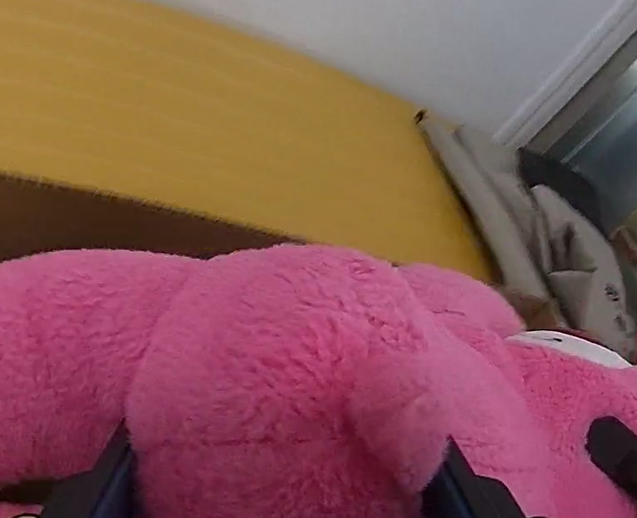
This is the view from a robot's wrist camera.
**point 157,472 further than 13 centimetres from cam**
no

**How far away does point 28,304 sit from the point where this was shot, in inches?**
approximately 4.3 inches

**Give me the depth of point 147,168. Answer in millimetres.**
approximately 319 millimetres

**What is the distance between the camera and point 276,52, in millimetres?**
approximately 554 millimetres

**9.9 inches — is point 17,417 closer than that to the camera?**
yes

